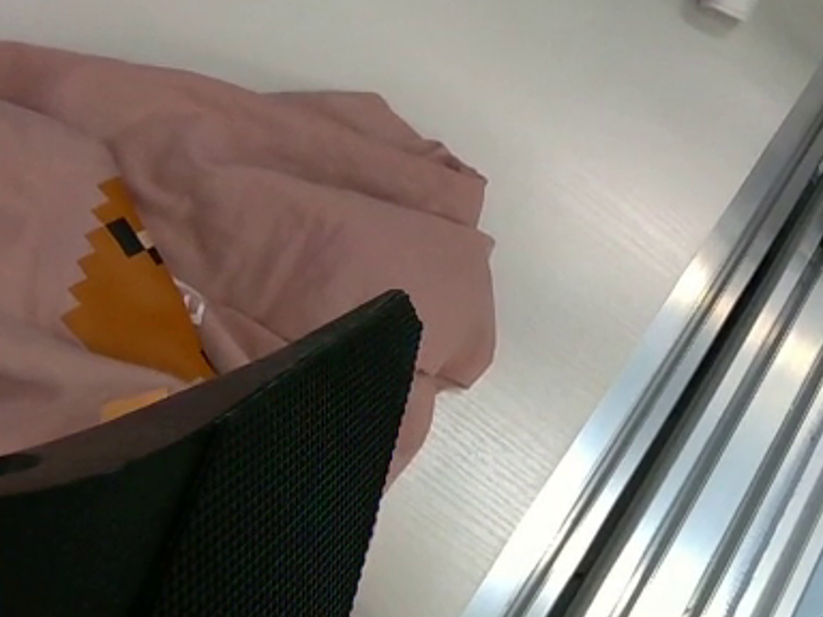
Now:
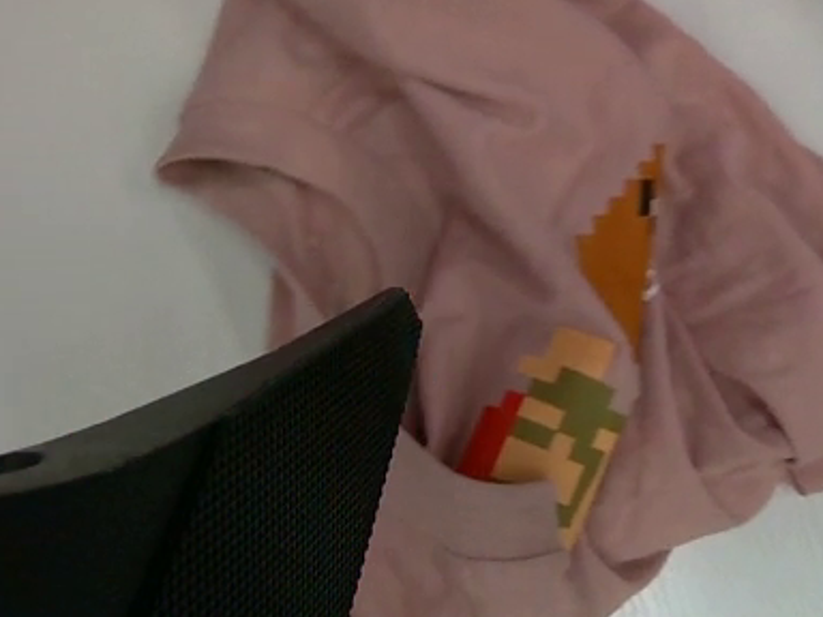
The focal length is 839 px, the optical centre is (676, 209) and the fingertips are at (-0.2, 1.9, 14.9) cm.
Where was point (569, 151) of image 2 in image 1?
[13, 238]
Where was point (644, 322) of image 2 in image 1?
[207, 344]
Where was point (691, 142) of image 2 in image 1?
[155, 156]
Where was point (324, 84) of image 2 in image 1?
out of view
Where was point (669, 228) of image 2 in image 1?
[191, 245]
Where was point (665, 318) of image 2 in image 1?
[229, 327]
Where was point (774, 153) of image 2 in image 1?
[250, 118]
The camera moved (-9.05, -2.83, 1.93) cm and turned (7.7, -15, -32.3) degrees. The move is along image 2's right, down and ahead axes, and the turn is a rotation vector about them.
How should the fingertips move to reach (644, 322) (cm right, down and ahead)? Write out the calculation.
Same point in image 1: (207, 344)
Lens distortion: small
With the camera's turn undone = (207, 344) rotated by (-7.7, 15, 32.3) degrees = (423, 245)
Parallax in x = 423 - 644 = -221 px
Pixels from centre = 423 - 676 = -253 px
Depth = (focal length * move right - pixels from centre * move ahead) / parallax = (839 * (-9.05) - (-253) * 1.93) / (-221) = (-7592.95 - (-488.29)) / (-221) = -7104.66 / (-221) = 32.1 cm
Right of the camera = (x - centre x) * depth / focal length = (644 - 676) * 32.1 / 839 = -1.2 cm
Down from the camera = (y - centre y) * depth / focal length = (322 - 209) * 32.1 / 839 = 4.3 cm
Offset = (right, down, depth) - fingertips = (-1.2, 4.3, 32.1) - (-0.2, 1.9, 14.9) = (-1.0, 2.4, 17.2) cm
Between the fingers? no
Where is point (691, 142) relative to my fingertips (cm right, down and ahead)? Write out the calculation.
Same point in image 1: (155, 156)
Lens distortion: small
With the camera's turn undone = (155, 156) rotated by (-7.7, 15, 32.3) degrees = (482, 82)
Parallax in x = 482 - 691 = -209 px
Pixels from centre = 482 - 676 = -194 px
Depth = (focal length * move right - pixels from centre * move ahead) / parallax = (839 * (-9.05) - (-194) * 1.93) / (-209) = (-7592.95 - (-374.42)) / (-209) = -7218.53 / (-209) = 34.5 cm
Right of the camera = (x - centre x) * depth / focal length = (691 - 676) * 34.5 / 839 = 0.6 cm
Down from the camera = (y - centre y) * depth / focal length = (142 - 209) * 34.5 / 839 = -2.8 cm
Offset = (right, down, depth) - fingertips = (0.6, -2.8, 34.5) - (-0.2, 1.9, 14.9) = (0.8, -4.7, 19.6) cm
Between the fingers? no
